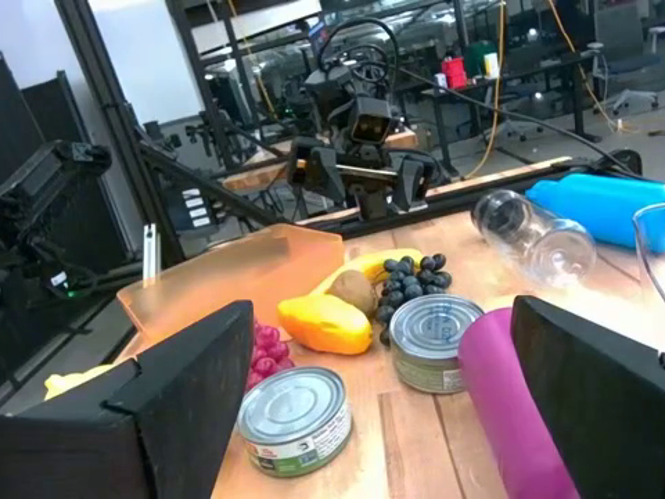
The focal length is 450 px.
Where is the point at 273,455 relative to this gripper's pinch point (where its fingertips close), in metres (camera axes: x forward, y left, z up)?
(0.207, 0.056, -0.125)

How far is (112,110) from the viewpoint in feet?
2.360

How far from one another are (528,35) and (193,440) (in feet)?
14.315

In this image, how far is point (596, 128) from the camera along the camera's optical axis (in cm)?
400.2

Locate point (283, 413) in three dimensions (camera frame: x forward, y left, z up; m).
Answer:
(0.340, 0.037, -0.123)

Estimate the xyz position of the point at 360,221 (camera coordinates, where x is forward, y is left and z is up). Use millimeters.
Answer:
(774, -49, 49)

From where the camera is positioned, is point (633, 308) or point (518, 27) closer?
point (633, 308)

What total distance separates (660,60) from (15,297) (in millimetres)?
5010

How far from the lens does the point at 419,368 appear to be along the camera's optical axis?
355 mm

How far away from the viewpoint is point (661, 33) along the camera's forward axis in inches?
153.39

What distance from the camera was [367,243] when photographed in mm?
722

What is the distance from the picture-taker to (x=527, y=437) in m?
0.225

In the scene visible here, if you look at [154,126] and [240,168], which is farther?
[154,126]

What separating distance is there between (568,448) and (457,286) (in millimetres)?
441

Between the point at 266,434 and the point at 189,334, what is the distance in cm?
26.4

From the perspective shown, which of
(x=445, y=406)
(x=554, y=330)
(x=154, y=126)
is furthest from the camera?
(x=154, y=126)

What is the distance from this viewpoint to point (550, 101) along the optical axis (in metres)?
3.996

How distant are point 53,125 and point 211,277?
293.0 centimetres

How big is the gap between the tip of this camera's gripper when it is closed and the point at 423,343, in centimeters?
26.6

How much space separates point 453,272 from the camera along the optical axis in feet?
1.803

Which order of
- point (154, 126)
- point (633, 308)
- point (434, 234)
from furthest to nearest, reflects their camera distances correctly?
point (154, 126), point (434, 234), point (633, 308)

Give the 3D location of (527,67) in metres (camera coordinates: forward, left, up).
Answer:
(3.547, -1.564, 1.462)

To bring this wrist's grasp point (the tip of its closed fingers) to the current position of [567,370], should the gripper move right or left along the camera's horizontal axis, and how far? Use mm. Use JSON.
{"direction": "right", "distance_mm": 29}

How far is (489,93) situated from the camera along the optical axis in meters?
3.543

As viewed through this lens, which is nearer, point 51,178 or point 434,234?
point 434,234

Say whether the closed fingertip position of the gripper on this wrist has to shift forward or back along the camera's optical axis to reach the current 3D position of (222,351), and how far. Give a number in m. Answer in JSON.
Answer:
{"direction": "back", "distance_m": 0.022}

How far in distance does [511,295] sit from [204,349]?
0.439 meters
